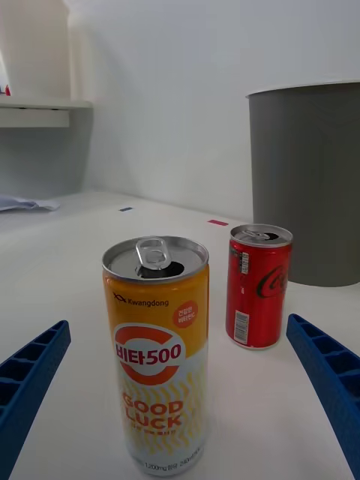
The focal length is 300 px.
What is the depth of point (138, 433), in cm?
15.9
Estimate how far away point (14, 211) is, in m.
0.756
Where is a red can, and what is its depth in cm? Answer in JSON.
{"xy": [258, 286], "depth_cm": 24.1}
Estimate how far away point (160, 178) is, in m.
0.787
